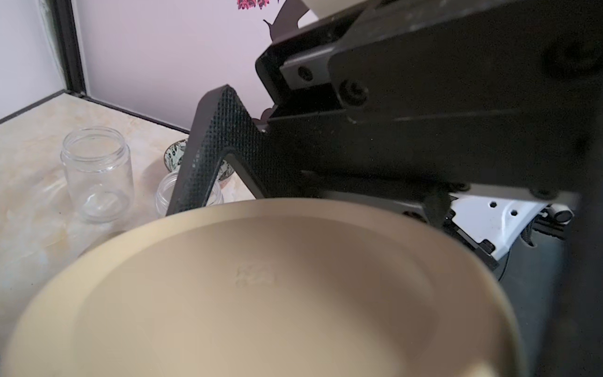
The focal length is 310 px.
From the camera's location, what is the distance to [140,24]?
0.628 metres

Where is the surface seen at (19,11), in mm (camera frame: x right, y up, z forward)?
(-557, 328, 555)

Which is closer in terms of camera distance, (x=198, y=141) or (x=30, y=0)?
(x=198, y=141)

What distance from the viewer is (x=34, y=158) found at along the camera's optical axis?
1.468ft

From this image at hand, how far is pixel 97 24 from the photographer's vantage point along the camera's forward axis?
0.638 m

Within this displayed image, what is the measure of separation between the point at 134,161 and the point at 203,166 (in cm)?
49.6

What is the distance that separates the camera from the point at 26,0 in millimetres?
563

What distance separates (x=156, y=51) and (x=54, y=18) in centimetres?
22.9

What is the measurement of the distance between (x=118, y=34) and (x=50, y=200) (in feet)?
1.359

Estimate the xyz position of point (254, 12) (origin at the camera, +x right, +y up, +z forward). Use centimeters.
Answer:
(-9.2, 31.0, 59.4)

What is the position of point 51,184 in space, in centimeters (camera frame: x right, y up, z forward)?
(-37.5, 0.6, 42.1)

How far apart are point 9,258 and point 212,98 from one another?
1.321ft

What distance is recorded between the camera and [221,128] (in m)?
0.096

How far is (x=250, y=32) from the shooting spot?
611 millimetres

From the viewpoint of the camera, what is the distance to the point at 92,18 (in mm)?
634

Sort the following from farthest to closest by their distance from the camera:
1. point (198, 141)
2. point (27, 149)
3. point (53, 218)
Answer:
point (27, 149)
point (53, 218)
point (198, 141)

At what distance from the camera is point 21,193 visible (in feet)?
1.290

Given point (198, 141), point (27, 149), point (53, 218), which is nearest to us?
point (198, 141)

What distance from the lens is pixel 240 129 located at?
10.1 cm

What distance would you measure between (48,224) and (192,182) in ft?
1.370

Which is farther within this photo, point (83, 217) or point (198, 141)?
point (83, 217)

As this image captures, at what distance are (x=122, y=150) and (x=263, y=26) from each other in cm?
36.6
